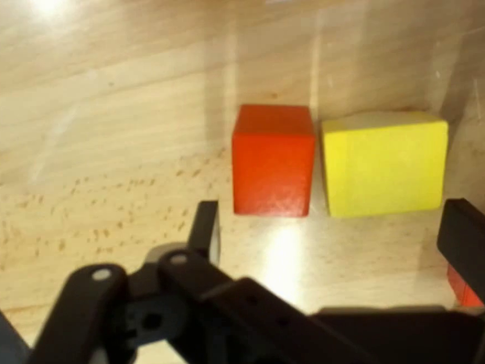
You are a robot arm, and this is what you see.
1. Is it wrong to say the yellow block at (384,145) isn't to the left of the orange-red block at (274,134)?
No
2. With x counting up from the image's left edge, would assigning the orange-red block at (274,134)'s x to the yellow block at (384,145) by mistake give an x that is too small or too large?
Too small
